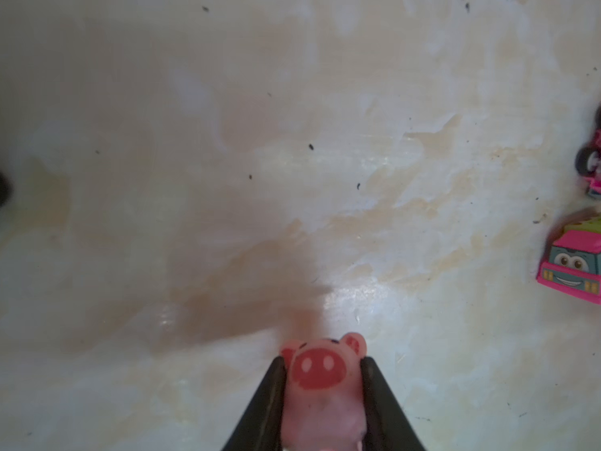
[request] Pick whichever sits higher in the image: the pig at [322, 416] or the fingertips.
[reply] the fingertips
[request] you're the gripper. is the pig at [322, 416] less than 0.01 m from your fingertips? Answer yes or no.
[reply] no
